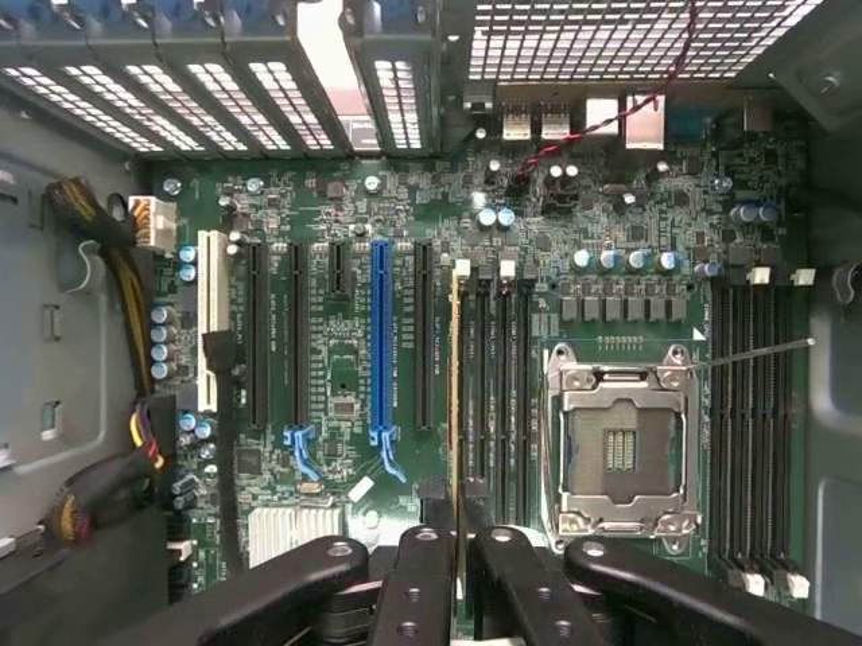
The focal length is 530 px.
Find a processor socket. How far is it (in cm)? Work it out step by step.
Pixel: (629, 456)
Edges: (559, 449), (696, 448)
Apparent span = √((696 − 559)² + (449 − 448)²) = 137 px
True span ≈ 6.7 cm
Distance from the camera = focal length × true span / apparent span = 530 × 6.7 / 137 = 25.9 cm
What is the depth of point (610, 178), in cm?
26.1
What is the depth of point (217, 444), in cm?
25.3
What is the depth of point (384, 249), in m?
0.254
